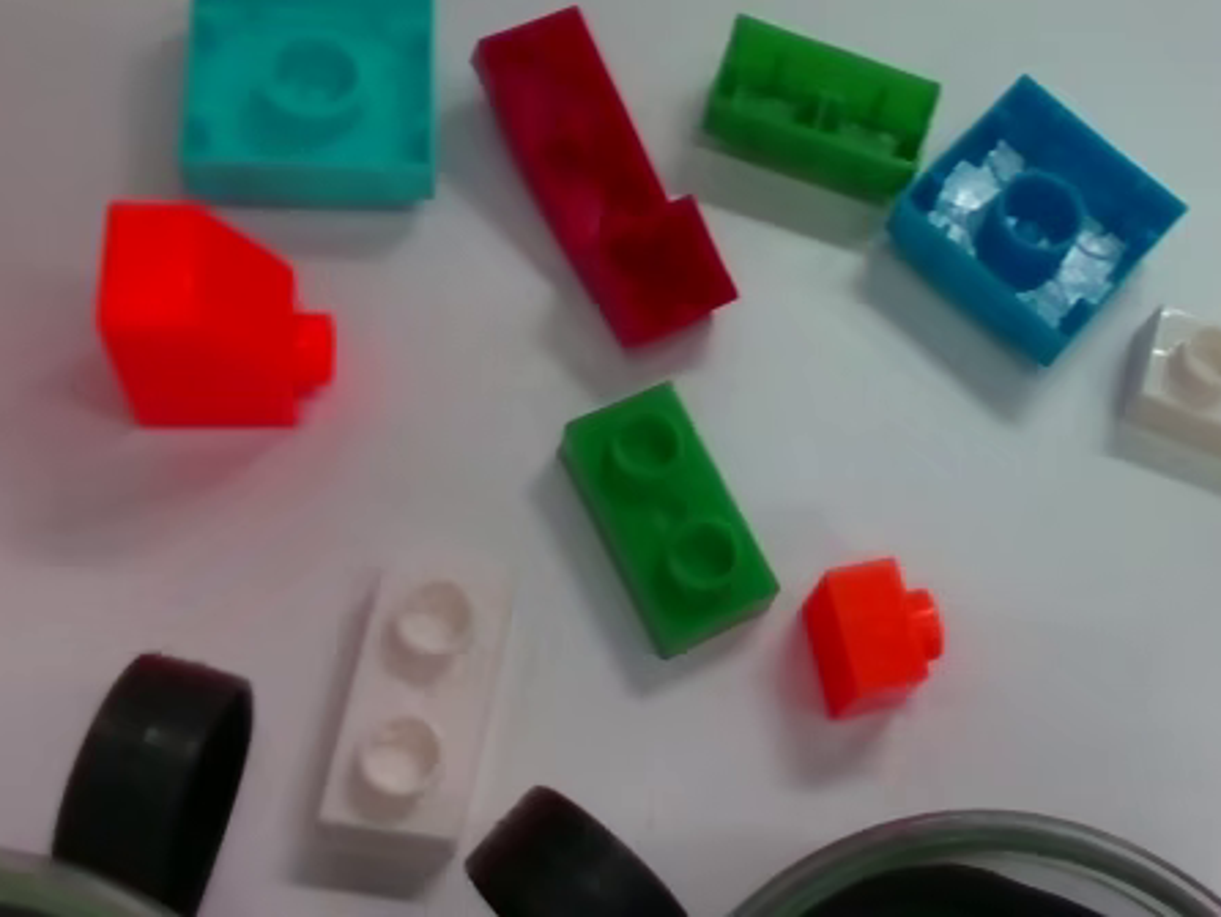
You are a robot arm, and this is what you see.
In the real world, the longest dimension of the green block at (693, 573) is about 1.2 inches.
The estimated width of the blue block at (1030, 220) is 1.2 inches.
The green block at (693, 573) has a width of 0.6 inches.
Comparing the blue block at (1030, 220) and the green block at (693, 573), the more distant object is the blue block.
